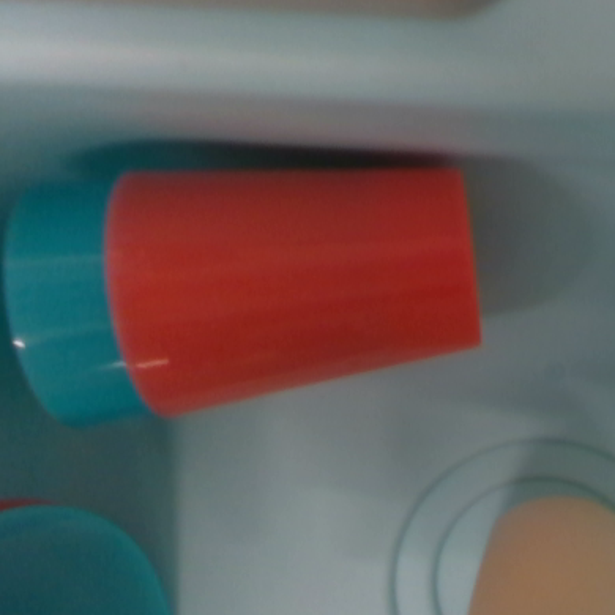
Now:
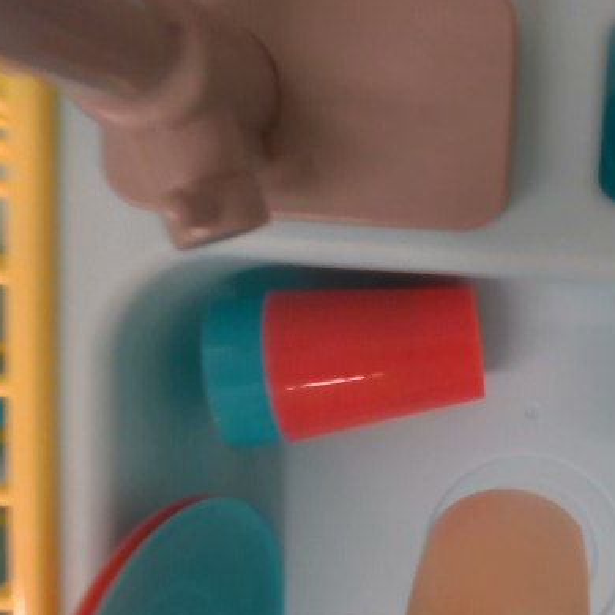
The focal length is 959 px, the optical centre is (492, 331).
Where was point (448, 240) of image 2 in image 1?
[411, 36]
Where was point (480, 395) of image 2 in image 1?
[473, 342]
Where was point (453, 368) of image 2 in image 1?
[428, 296]
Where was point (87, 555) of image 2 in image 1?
out of view
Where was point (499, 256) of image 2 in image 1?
[505, 69]
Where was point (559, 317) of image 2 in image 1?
[592, 228]
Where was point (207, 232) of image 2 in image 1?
out of view
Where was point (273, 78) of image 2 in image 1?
out of view
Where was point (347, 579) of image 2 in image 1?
out of view
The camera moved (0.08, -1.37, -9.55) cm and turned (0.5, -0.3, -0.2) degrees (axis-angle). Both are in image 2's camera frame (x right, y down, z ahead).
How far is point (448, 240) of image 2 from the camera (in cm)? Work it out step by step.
Same point in image 1: (411, 36)
Lens distortion: small
Without the rotation = (411, 36) rotated by (-0.5, 0.3, 0.2) degrees = (417, 45)
Parallax in y = 45 - 240 = -195 px
Pixels from centre = 45 - 331 = -286 px
Depth = (focal length * move down - pixels from centre * move ahead) / parallax = (959 * (-1.37) - (-286) * (-9.55)) / (-195) = (-1313.83 - 2731.3) / (-195) = -4045.13 / (-195) = 20.7 cm
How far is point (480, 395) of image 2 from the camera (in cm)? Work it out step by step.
Same point in image 1: (473, 342)
Lens distortion: small
Without the rotation = (473, 342) rotated by (-0.5, 0.3, 0.2) degrees = (478, 350)
Parallax in y = 350 - 395 = -45 px
Pixels from centre = 350 - 331 = 19 px
Depth = (focal length * move down - pixels from centre * move ahead) / parallax = (959 * (-1.37) - 19 * (-9.55)) / (-45) = (-1313.83 - (-181.45)) / (-45) = -1132.38 / (-45) = 25.2 cm
